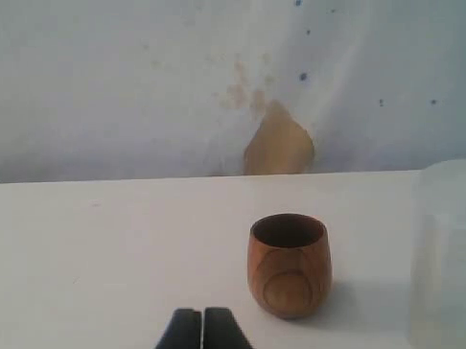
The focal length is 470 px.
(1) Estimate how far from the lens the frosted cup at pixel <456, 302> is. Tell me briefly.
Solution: Maybe 0.418 metres.
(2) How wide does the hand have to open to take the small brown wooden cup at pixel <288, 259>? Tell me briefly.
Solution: Roughly 0.071 metres.
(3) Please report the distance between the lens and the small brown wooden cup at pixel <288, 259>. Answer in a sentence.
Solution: The camera is 0.388 metres from the small brown wooden cup at pixel <288, 259>.
